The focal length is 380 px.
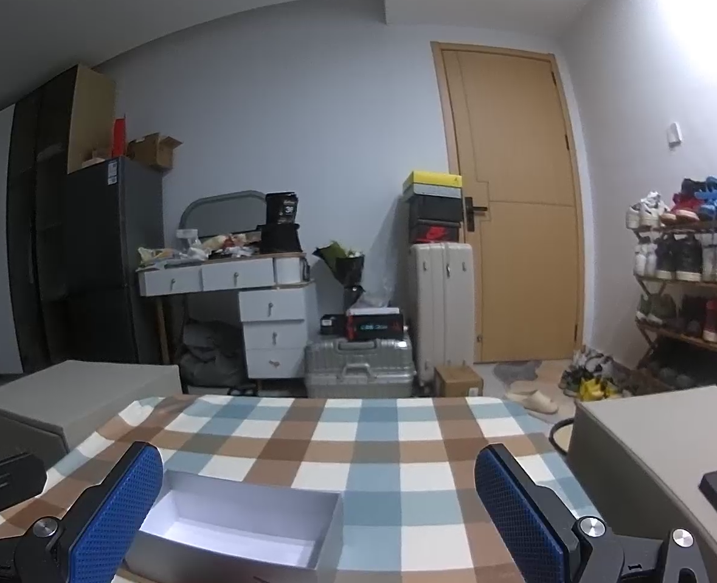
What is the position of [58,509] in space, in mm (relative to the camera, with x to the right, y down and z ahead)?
(-351, 247, 278)

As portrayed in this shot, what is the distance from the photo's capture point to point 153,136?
6.775 feet

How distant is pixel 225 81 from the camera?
218.2cm

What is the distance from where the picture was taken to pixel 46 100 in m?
1.788

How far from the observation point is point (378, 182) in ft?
7.249

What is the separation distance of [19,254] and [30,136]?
921 mm

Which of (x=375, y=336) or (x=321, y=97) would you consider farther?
(x=321, y=97)

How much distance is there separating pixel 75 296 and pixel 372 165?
6.644 feet

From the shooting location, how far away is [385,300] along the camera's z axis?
1940 millimetres

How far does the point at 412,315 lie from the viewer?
1.938 m

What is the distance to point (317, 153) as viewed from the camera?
2.205m

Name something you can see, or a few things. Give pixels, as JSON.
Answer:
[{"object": "grey cabinet", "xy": [675, 443]}]

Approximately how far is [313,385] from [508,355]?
53.49 inches

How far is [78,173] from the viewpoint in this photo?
5.826 ft

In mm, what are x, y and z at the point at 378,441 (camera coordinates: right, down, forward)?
(31, 211, 502)

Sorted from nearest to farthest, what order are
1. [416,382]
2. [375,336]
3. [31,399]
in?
1. [31,399]
2. [375,336]
3. [416,382]

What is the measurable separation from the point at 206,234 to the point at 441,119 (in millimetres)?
1645

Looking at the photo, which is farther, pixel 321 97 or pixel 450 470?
pixel 321 97
